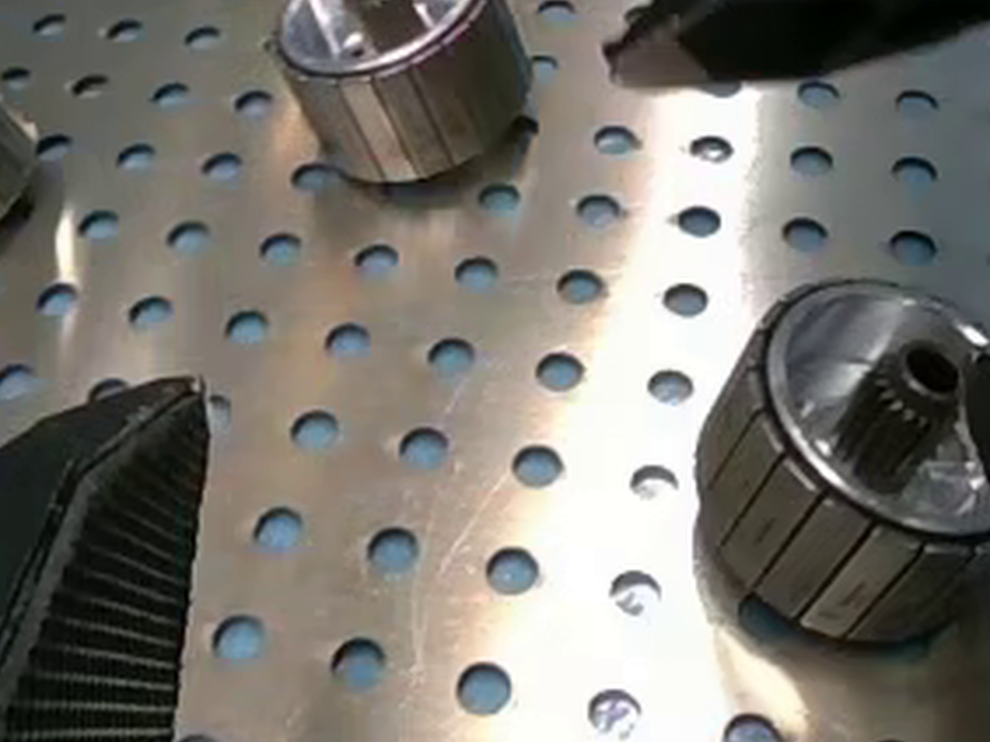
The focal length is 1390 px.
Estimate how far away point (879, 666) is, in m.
0.15
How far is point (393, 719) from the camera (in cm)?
15.5
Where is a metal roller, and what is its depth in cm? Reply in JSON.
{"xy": [397, 43], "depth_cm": 21.1}
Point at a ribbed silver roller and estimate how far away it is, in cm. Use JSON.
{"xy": [841, 474], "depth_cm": 14.5}
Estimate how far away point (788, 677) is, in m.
0.15
